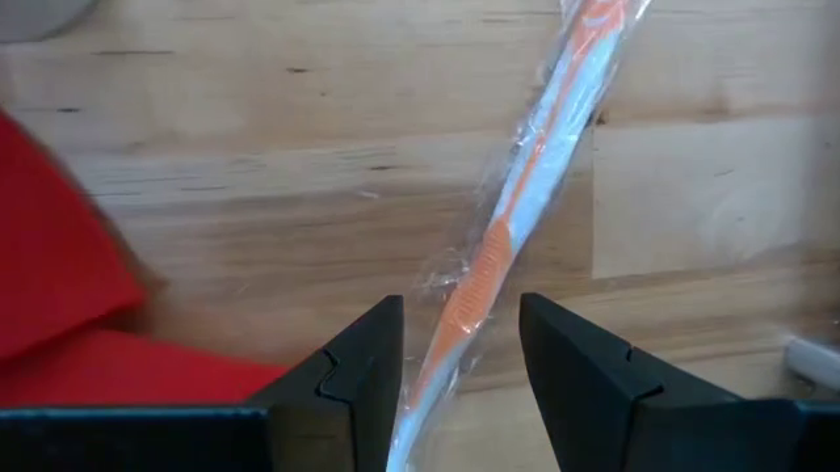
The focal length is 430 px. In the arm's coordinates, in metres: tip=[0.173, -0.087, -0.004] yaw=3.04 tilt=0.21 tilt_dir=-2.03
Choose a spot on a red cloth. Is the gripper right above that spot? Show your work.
Red cloth: pixel (74, 362)
Where the gripper would land: (461, 291)
Gap right in the picture ≈ -0.098 m
Gap up in the picture ≈ -0.013 m
Picture right, in the arm's axes = (cos(yaw), sin(yaw)) = (cos(3.04), sin(3.04)) = (-0.995, 0.101)
Picture up, in the arm's axes = (-sin(yaw), cos(yaw)) = (-0.101, -0.995)
Move = gap right × picture right + gap up × picture up = -0.098 × (-0.995, 0.101) + (-0.013) × (-0.101, -0.995) = (0.099, 0.003) m
Goal = tip + move = (0.173, -0.087) + (0.099, 0.003) = (0.272, -0.084) m
Distance to move = √(0.099² + 0.003²) = 0.099 m
Lined up (within 0.02 m)? 0.099 ≥ 0.02, so no
